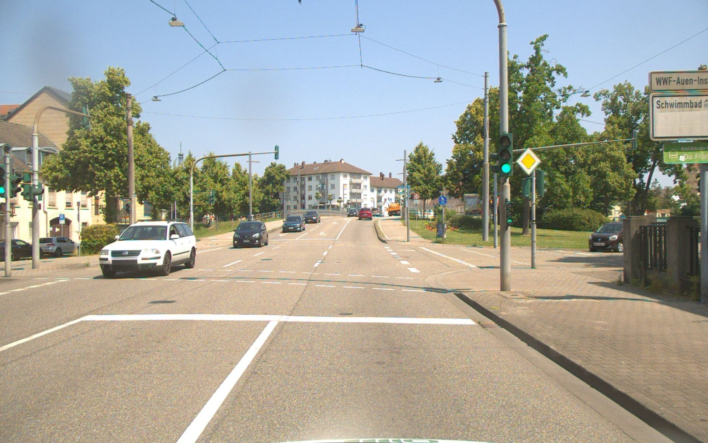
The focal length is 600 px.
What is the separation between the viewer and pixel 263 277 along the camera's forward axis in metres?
15.9

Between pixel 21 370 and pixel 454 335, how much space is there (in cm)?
517

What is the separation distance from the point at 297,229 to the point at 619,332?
48575 mm

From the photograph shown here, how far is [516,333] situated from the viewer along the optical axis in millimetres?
8423

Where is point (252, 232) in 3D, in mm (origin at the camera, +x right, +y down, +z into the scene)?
(-6223, 800, 34416)

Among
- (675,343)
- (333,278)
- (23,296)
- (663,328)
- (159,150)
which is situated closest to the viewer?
(675,343)

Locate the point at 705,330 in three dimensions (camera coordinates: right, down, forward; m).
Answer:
(4.58, 1.42, 7.88)

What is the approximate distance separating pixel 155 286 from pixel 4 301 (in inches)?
123

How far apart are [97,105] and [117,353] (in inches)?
1503

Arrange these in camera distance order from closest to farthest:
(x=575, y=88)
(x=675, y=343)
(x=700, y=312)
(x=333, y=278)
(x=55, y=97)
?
1. (x=675, y=343)
2. (x=700, y=312)
3. (x=333, y=278)
4. (x=575, y=88)
5. (x=55, y=97)

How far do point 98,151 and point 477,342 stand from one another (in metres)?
36.9

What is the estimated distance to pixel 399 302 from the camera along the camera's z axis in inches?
443

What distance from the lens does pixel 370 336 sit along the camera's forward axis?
314 inches

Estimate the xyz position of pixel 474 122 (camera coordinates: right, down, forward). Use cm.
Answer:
(1506, -1192, 7821)

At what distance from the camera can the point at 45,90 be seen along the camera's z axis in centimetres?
5753

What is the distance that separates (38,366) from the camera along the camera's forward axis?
20.3ft

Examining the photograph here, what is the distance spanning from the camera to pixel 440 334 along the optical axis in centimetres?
823

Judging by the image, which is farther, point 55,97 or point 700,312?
point 55,97

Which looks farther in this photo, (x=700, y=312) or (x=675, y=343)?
(x=700, y=312)

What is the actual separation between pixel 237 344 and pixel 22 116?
60706mm

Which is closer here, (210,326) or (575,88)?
(210,326)

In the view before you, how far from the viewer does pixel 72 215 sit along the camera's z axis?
178 feet

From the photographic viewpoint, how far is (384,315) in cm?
975
